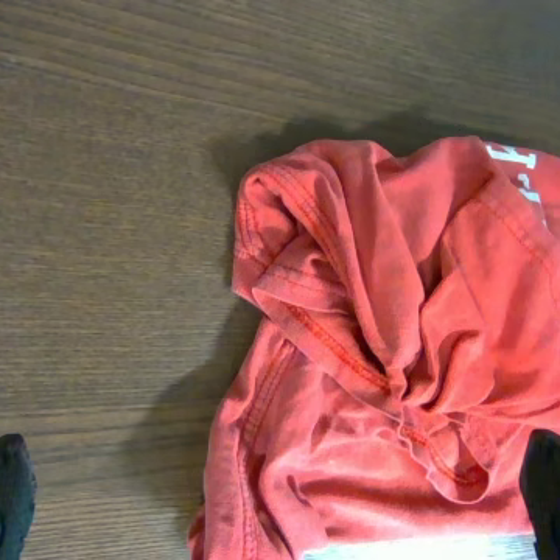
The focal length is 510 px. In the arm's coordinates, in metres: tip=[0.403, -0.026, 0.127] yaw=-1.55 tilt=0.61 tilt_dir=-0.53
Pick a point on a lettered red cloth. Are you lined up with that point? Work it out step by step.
Lettered red cloth: pixel (495, 301)
Spot straight below the gripper: (170, 371)
Gap right in the image ≈ 0.145 m
Gap up in the image ≈ 0.033 m
Image right, in the arm's axes = (cos(yaw), sin(yaw)) = (cos(-1.55), sin(-1.55)) = (0.021, -1.000)
Image up, in the arm's axes = (-sin(yaw), cos(yaw)) = (1.000, 0.021)
Move = gap right × image right + gap up × image up = 0.145 × (0.021, -1.000) + 0.033 × (1.000, 0.021) = (0.036, -0.144) m
Target = tip + move = (0.403, -0.026) + (0.036, -0.144) = (0.439, -0.170) m
Distance to move = √(0.036² + (-0.144)²) = 0.148 m
Lined up (within 0.02 m)? 0.148 ≥ 0.02, so no
